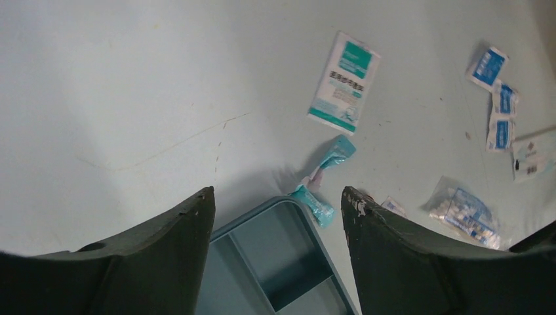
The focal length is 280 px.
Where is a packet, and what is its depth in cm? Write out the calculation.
Pixel: (340, 96)
Edges: (330, 125), (361, 41)
Size in the image = sqrt((361 - 330)**2 + (125 - 41)**2) = 90 px
Physical size ~ 10.4 cm
Depth = focal length * physical size / size in the image = 280 * 10.4 / 90 = 32.4 cm
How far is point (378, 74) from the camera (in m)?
0.33
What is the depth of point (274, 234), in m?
0.31
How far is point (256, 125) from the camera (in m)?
0.30
